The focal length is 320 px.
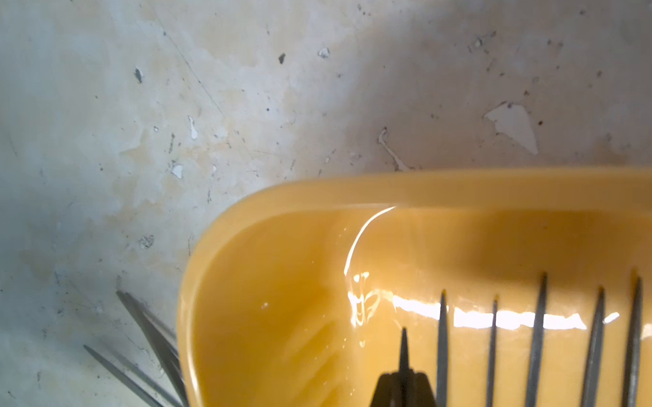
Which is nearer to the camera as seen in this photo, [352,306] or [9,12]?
[352,306]

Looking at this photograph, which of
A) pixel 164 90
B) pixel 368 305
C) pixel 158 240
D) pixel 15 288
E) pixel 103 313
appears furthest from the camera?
pixel 15 288

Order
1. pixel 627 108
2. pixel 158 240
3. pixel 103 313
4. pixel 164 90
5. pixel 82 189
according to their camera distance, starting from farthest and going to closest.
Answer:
pixel 103 313, pixel 82 189, pixel 158 240, pixel 164 90, pixel 627 108

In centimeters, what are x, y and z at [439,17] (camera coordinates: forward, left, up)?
(10.6, -3.9, 6.0)

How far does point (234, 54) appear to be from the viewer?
151 mm

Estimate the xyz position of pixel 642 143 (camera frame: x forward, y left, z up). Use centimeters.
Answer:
(8.2, -9.7, 1.8)

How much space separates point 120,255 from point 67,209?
0.154ft

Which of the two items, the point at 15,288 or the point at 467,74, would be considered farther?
the point at 15,288

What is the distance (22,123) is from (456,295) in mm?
272

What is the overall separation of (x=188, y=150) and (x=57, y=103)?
0.316ft

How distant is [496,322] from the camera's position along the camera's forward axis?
0.372ft

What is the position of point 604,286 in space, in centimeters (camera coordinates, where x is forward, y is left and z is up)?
(9.3, -9.4, -2.7)

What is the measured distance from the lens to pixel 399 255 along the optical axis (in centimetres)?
12.5

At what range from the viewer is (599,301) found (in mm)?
94

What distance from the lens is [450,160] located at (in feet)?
0.37

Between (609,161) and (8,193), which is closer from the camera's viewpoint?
(609,161)

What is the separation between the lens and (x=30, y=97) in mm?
229

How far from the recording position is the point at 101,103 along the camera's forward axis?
201mm

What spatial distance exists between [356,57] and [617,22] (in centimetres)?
8.5

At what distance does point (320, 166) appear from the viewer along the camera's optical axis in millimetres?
142

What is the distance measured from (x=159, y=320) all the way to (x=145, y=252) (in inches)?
1.64

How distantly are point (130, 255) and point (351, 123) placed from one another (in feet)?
0.54

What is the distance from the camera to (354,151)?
0.434 feet
